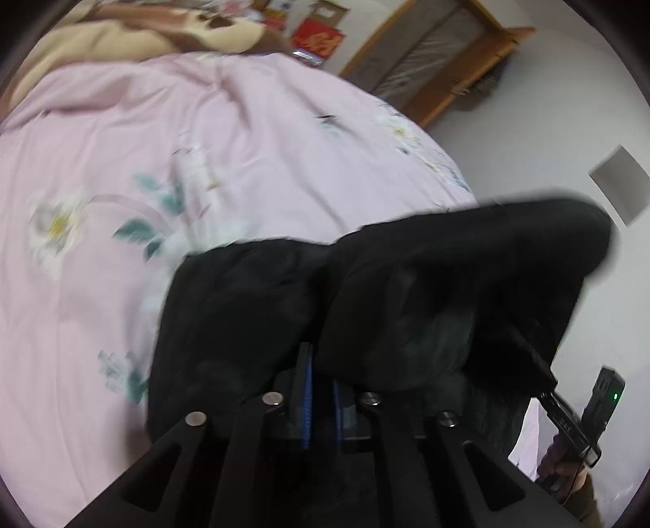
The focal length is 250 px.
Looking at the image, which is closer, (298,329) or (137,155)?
(298,329)

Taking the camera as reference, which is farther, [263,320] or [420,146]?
[420,146]

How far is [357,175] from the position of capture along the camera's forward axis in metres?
0.418

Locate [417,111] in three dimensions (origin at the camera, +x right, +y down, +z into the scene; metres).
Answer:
(0.908, -1.601, 1.815)

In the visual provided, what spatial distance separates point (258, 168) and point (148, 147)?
158 mm

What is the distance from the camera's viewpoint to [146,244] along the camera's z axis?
0.614 ft

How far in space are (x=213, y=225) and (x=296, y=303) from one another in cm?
14.8

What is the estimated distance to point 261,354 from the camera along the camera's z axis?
0.138 metres

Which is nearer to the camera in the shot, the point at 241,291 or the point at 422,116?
the point at 241,291

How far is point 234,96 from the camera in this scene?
342mm

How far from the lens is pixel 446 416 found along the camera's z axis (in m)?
0.064

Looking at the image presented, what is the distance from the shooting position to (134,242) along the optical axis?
0.593 feet

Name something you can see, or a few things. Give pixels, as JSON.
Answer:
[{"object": "pink flowered bedsheet", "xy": [101, 284]}, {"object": "large black padded coat", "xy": [427, 293]}]

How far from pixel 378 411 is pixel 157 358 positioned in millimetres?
138

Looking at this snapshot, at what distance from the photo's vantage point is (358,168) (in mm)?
433

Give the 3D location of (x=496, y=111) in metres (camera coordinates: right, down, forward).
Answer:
(1.398, -1.347, 1.253)

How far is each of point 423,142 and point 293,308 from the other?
0.944m

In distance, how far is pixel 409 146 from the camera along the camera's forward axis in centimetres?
70.5
